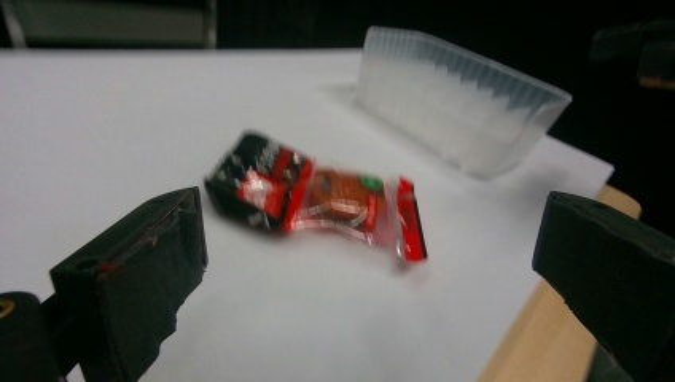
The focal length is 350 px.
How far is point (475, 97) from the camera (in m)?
0.416
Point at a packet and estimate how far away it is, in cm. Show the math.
Location: (287, 194)
Opposite edges: (217, 168), (421, 230)
Apparent size = √((421 − 217)² + (230 − 168)²) = 213 px
True size ≈ 15.1 cm
Distance = focal length × true size / apparent size = 350 × 15.1 / 213 = 24.8 cm
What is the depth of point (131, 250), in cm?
6.0
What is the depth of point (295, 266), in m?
0.216
